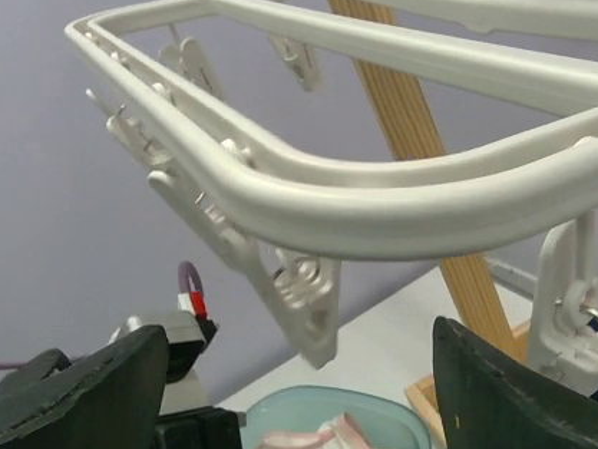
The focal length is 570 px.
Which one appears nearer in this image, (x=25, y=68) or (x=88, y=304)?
(x=25, y=68)

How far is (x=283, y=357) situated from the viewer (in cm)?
93.1

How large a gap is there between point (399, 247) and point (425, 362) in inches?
27.67

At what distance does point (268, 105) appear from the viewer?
82.6 cm

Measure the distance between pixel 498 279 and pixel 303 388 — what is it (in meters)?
0.389

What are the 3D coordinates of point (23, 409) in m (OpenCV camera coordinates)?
(-0.043, 0.029, 0.088)

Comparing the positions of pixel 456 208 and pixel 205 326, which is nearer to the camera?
pixel 456 208

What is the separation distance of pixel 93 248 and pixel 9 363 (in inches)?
7.62

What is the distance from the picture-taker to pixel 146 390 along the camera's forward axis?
0.131 metres

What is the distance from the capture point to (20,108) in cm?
71.1

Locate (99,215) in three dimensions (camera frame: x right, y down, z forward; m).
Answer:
(-0.270, -0.011, 0.780)

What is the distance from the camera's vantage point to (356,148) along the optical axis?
0.889 metres

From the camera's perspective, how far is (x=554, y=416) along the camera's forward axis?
0.260 feet

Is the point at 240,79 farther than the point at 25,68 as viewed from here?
Yes

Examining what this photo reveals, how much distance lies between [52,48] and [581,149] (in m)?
0.717

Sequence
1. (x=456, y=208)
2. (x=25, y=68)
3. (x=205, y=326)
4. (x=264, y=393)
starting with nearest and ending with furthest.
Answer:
(x=456, y=208)
(x=205, y=326)
(x=25, y=68)
(x=264, y=393)

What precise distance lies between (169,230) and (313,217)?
728 millimetres

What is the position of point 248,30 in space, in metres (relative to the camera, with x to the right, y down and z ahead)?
(-0.068, -0.264, 0.793)

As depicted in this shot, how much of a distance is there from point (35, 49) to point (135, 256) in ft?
0.954

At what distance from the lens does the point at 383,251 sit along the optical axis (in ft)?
0.365

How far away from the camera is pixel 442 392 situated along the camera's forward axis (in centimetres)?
13.6

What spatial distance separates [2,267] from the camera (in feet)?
2.470

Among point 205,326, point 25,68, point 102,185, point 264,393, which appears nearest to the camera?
point 205,326
